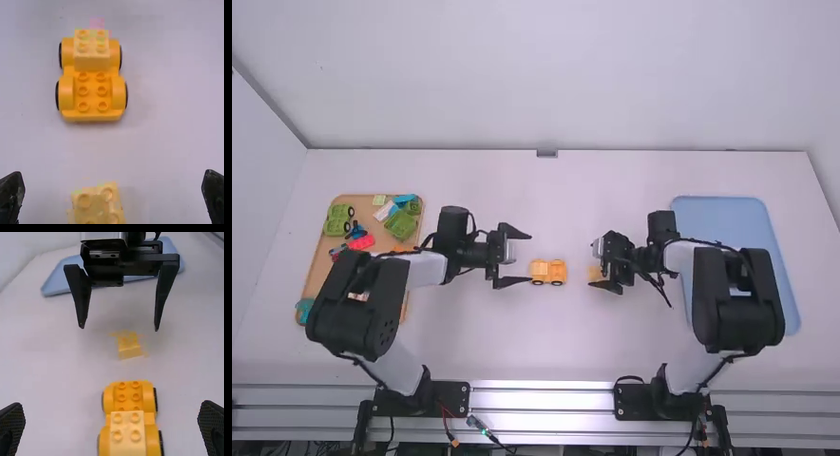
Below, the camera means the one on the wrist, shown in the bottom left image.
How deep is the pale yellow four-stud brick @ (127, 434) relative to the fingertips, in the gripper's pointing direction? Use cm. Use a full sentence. Along the gripper's pointing direction, the pale yellow four-stud brick @ (127, 434) lies ahead of the fingertips by 3.9 cm.
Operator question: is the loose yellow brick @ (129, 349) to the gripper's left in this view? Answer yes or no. no
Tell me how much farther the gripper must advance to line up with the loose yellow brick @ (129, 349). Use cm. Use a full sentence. Moving straight along its axis, the tool tip reaches the level of the loose yellow brick @ (129, 349) after 16.6 cm.
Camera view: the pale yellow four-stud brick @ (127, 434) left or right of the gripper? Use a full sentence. To center on the pale yellow four-stud brick @ (127, 434), the arm must translate right.
